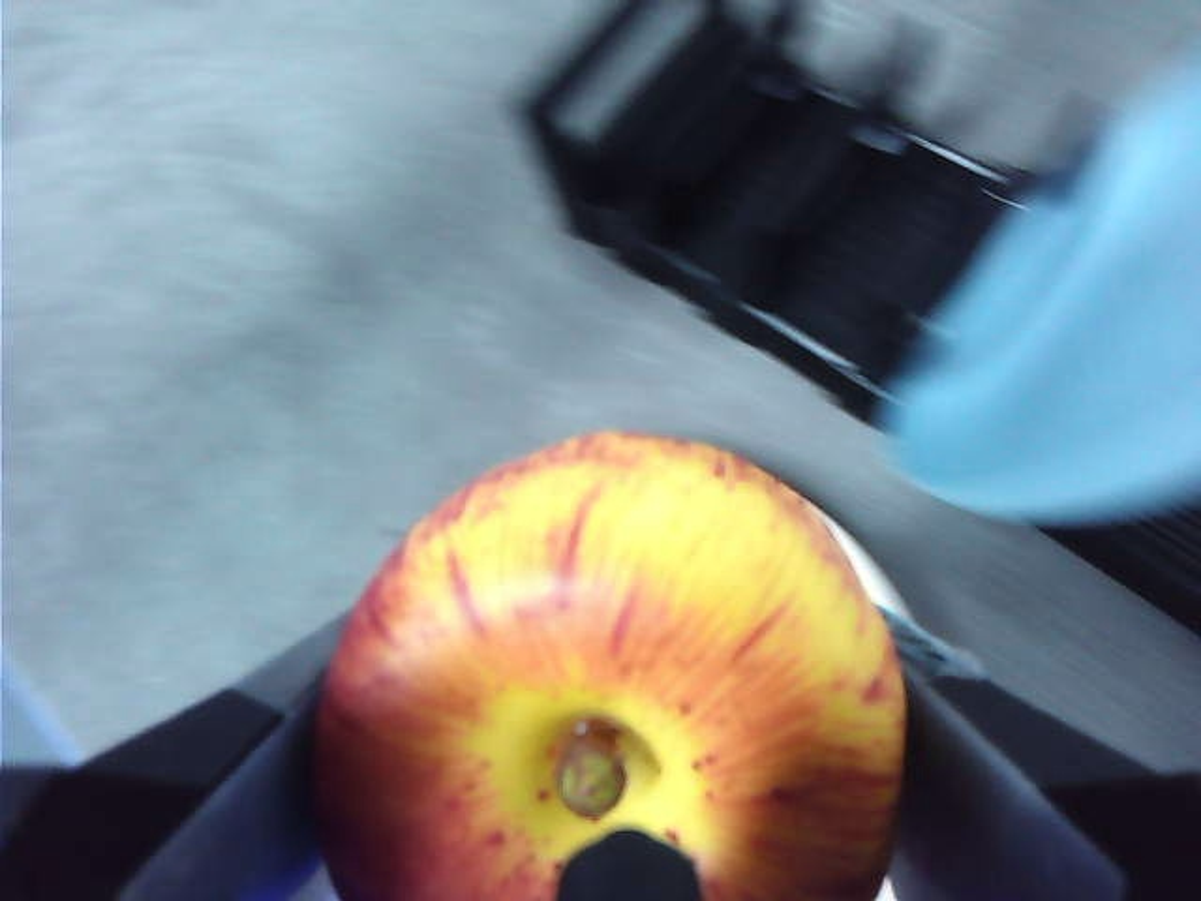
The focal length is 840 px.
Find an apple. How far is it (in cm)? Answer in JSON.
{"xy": [627, 637], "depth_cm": 8.1}
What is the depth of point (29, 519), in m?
0.382
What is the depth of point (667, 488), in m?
0.089
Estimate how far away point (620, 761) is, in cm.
8.5
